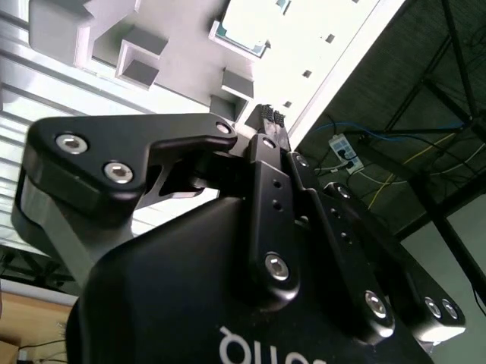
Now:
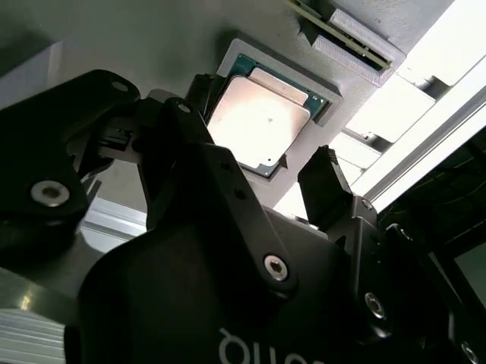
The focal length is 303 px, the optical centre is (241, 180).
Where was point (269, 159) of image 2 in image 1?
[259, 41]
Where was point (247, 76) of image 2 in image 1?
out of view
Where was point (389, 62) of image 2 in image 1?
out of view
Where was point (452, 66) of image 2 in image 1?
out of view
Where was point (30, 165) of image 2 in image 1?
on the gripper
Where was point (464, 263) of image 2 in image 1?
[458, 220]
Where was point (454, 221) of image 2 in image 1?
[454, 189]
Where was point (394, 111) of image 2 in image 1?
[333, 12]
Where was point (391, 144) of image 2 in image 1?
[335, 36]
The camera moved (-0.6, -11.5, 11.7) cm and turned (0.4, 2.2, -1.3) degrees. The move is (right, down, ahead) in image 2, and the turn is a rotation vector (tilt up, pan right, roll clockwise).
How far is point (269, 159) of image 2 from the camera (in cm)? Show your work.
Match in image 1: (259, 41)
Lens distortion: small
Without the rotation = (259, 41) rotated by (-0.4, -2.2, 1.3) degrees = (250, 44)
Shift in y = 44 - 159 = -115 px
Pixels from centre = 44 - 180 = -136 px
Depth = (focal length * move down - pixels from centre * move ahead) / shift = (303 * (-11.5) - (-136) * 11.7) / (-115) = (-3484.5 - (-1591.2)) / (-115) = -1893.3 / (-115) = 16.5 cm
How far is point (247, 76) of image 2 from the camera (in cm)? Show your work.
Match in image 1: out of view, so can't triangulate
Depth by eye: about 13.1 cm
